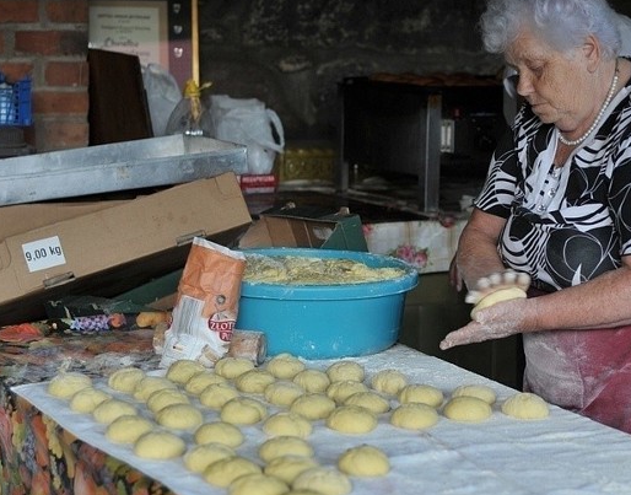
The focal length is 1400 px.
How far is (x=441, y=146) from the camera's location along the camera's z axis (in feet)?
15.4

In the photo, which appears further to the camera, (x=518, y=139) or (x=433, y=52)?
(x=433, y=52)

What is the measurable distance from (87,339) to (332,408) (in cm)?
78

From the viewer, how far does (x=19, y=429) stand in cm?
256

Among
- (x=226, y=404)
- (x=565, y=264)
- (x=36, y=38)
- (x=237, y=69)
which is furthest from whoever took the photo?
(x=237, y=69)

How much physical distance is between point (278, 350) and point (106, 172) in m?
0.75

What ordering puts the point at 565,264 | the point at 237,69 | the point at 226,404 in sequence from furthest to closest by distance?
the point at 237,69, the point at 565,264, the point at 226,404

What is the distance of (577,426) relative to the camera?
2.37 metres

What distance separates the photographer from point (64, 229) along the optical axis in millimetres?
3100

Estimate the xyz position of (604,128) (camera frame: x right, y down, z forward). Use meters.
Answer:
(0.61, -0.25, 2.92)

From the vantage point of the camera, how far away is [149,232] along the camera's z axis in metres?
3.20

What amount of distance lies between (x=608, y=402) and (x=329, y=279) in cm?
63

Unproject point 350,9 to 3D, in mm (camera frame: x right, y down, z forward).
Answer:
(133, -903, 5291)

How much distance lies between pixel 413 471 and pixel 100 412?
59cm

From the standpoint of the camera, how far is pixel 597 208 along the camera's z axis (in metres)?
2.89

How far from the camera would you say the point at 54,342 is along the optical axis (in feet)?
9.82

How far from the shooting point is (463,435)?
232 centimetres

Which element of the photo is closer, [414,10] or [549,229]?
[549,229]

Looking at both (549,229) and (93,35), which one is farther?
(93,35)

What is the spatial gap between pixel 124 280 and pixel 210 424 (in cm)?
113

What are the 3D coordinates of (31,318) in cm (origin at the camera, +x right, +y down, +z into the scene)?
(-66, 17, 325)

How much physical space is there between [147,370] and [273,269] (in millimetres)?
391

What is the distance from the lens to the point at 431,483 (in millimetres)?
2072
